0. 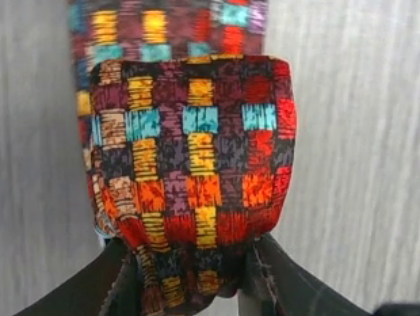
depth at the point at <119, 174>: 109 millimetres.
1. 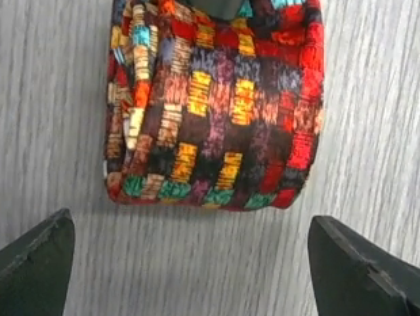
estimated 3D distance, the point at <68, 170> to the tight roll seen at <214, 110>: 54 millimetres.
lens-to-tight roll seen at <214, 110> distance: 123 millimetres.
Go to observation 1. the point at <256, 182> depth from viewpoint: 131 millimetres.
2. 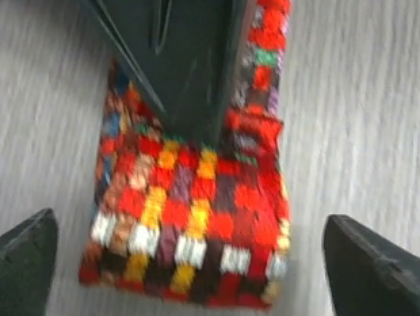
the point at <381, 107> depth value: 189 millimetres.
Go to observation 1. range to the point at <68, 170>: 154 millimetres.
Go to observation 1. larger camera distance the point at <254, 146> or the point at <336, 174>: The point at <336, 174>.
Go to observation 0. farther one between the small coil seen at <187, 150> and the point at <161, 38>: The point at <161, 38>.
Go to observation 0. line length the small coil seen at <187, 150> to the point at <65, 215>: 70 millimetres.
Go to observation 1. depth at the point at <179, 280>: 164 millimetres.
